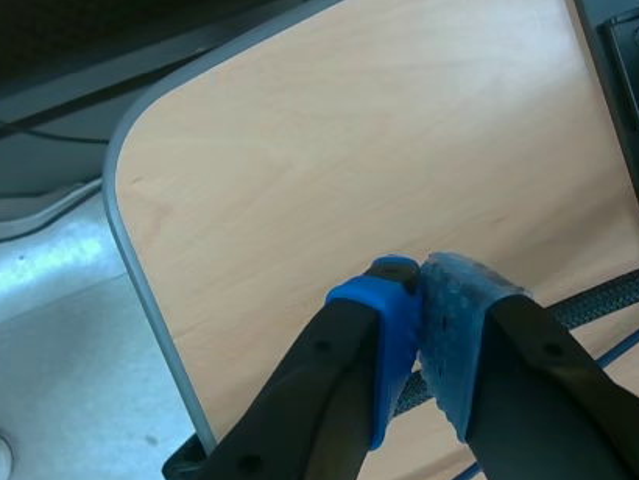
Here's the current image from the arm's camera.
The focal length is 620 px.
<question>depth from camera for point <554, 426>
Use a full sentence.</question>
<answer>Relative to the camera, point <554, 426> sits at a depth of 8.2 centimeters.</answer>
<question>For this image, determine the depth of point <448, 449>. Use a full sentence.</question>
<answer>From where the picture was taken, point <448, 449> is about 29.7 centimeters away.</answer>
<question>delta depth point <385, 36> vs point <513, 371>? Use a full sentence.</question>
<answer>How much farther point <385, 36> is than point <513, 371> from the camera: 18.8 centimeters.</answer>
<question>Quick one: depth of point <597, 418>? Use a full sentence.</question>
<answer>Measured from the camera, point <597, 418> is 7.4 centimeters away.</answer>
<question>How far is point <281, 211> from where the picture was taken? Use a full sentence.</question>
<answer>Relative to the camera, point <281, 211> sits at a depth of 28.9 centimeters.</answer>
<question>How far is point <463, 91> from me, looking through this camera? Use a full sentence.</question>
<answer>Point <463, 91> is at a depth of 28.4 centimeters.</answer>
